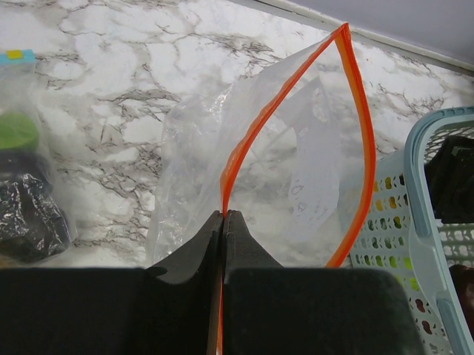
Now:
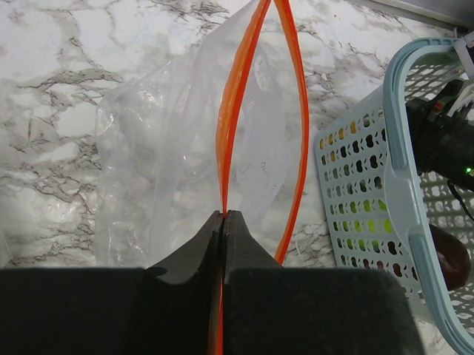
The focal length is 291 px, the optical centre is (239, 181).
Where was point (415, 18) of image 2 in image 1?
[443, 66]
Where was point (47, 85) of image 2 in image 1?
[120, 100]
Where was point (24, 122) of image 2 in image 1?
[99, 127]
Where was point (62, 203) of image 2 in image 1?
[120, 197]
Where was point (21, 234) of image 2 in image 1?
[83, 220]
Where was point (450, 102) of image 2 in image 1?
moved
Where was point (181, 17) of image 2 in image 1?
[233, 53]
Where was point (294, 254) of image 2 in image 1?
hidden
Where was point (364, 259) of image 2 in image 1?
hidden
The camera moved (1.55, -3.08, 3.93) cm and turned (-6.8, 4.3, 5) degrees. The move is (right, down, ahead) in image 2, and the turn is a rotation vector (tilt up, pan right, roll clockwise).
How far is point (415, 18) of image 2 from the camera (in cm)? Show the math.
In image 1: (443, 66)
Lens distortion: small
With the camera's turn undone = (443, 66) rotated by (6.8, -4.3, -5) degrees = (410, 14)
Parallax in x = 410 − 415 = -5 px, too small to triangulate
Depth ≈ 53.1 cm
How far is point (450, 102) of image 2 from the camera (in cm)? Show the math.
In image 1: it moved, so can't triangulate
Depth ≈ 27.9 cm
